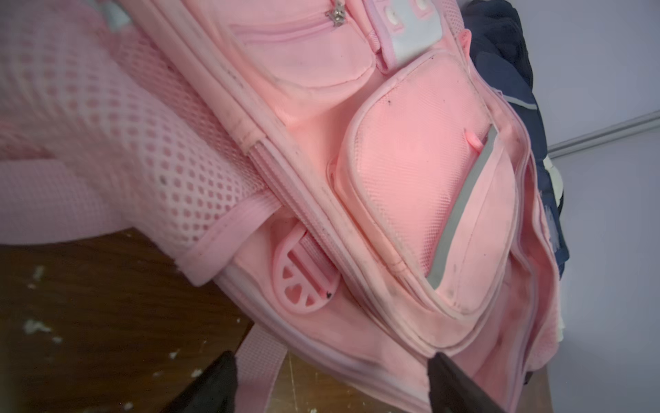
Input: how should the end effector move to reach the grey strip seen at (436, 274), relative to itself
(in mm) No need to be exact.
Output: 60 millimetres right, then 0 millimetres up, then 37 millimetres forward
